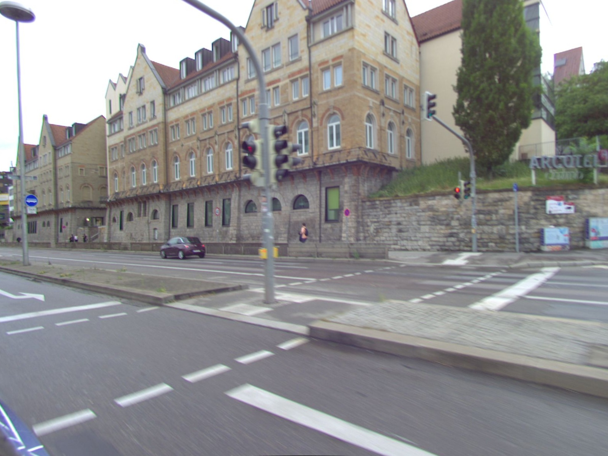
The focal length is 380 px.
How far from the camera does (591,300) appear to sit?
763 centimetres

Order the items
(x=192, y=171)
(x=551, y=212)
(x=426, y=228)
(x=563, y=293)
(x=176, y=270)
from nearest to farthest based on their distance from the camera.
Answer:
(x=563, y=293)
(x=176, y=270)
(x=551, y=212)
(x=426, y=228)
(x=192, y=171)

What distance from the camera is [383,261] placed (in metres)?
17.8

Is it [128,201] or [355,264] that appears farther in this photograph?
[128,201]

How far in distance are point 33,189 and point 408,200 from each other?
3074 inches

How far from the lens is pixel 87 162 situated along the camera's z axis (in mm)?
61143

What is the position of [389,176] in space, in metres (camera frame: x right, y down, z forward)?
(6.03, -3.52, 26.79)

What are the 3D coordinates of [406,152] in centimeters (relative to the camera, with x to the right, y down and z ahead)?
(801, -578, 2970)

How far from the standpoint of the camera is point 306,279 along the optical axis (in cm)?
1241

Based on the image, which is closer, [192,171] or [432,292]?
[432,292]

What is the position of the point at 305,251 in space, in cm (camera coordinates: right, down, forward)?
(9, 129, 2147)

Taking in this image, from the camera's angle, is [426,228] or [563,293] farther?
[426,228]

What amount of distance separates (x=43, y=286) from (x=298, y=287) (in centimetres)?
843

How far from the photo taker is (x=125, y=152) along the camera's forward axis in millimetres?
44853

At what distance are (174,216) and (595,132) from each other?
4363cm

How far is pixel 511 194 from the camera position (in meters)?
18.0

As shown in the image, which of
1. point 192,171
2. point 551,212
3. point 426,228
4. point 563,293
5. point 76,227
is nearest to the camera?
point 563,293

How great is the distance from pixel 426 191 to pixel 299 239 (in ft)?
27.0

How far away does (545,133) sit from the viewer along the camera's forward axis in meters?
28.2

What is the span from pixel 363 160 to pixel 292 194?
228 inches

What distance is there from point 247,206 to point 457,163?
1642 cm

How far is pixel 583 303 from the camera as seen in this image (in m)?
7.11

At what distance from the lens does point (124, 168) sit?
45.1 meters
